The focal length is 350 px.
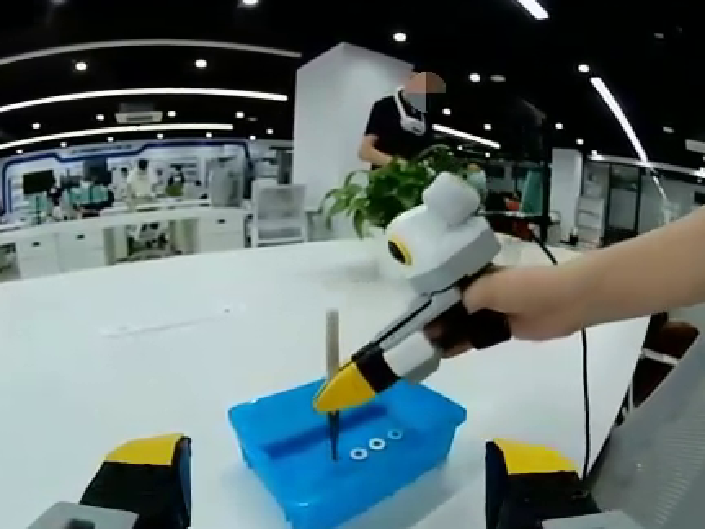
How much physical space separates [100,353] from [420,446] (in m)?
0.458

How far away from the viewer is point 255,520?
0.196 metres

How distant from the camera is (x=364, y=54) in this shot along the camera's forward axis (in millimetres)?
3001

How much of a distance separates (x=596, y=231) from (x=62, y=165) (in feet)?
28.794

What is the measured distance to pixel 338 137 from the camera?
3058mm

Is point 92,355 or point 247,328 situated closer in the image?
point 92,355

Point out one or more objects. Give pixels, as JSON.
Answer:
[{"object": "container", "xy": [274, 469]}]

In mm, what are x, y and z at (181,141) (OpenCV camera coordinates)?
(-2619, -1929, 4624)

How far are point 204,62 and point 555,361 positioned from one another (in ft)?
15.249

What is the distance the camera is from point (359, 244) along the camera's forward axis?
1342mm

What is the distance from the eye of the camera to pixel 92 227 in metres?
1.988

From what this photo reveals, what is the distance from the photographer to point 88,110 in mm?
3849

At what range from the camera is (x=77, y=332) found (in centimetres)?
44.9

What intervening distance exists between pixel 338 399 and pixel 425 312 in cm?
8.7

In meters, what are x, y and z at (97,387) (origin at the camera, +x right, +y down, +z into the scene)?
(-0.316, 0.151, 0.321)

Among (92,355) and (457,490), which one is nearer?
(457,490)

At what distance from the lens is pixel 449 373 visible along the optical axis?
1.397 feet

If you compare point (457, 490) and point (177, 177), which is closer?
point (457, 490)
